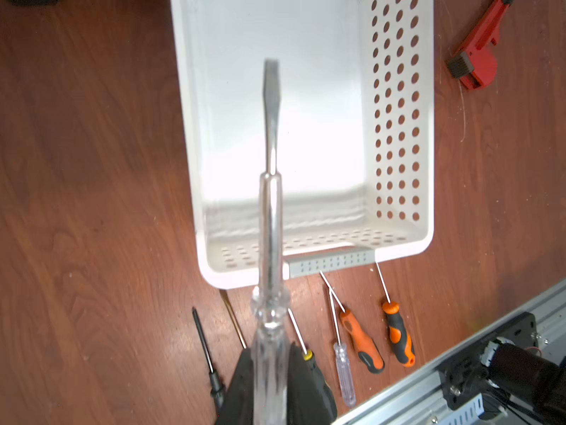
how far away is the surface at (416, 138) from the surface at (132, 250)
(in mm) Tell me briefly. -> The Euclidean distance from the surface at (132, 250) to the surface at (416, 138) measures 304 millimeters.
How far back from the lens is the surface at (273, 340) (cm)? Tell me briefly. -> The camera is separated from the surface at (273, 340) by 7.4 centimeters.
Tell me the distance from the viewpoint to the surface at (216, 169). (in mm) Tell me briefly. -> Relative to the camera, the surface at (216, 169) sits at a depth of 244 millimeters.
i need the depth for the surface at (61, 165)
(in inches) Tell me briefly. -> The surface at (61, 165) sits 8.0 inches from the camera.
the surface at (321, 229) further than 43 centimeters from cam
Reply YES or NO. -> NO.
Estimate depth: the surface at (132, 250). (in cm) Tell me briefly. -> The distance between the lens and the surface at (132, 250) is 22.4 centimeters.
